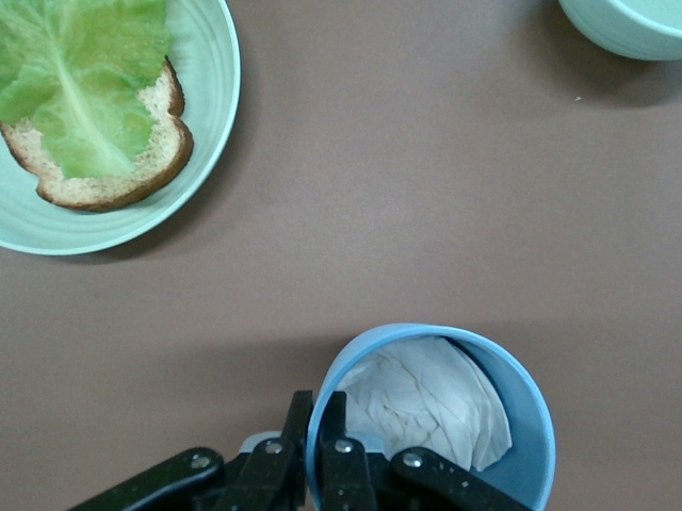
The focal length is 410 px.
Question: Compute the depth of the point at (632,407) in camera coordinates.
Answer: around 0.238 m

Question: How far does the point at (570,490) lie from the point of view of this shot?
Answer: around 0.237 m

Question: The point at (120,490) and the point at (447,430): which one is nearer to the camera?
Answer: the point at (120,490)

